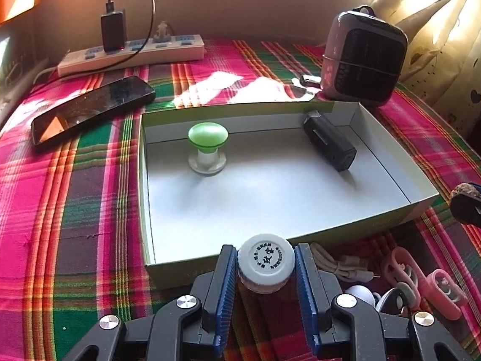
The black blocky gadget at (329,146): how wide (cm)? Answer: 2.9 cm
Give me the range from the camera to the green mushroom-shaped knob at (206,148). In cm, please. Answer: 19.5 cm
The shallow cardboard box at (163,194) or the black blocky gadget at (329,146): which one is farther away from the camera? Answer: the black blocky gadget
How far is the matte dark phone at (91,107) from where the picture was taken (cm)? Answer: 24.1 cm
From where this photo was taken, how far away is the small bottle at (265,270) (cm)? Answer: 11.0 cm
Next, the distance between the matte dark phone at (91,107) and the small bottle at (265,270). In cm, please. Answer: 27.0 cm
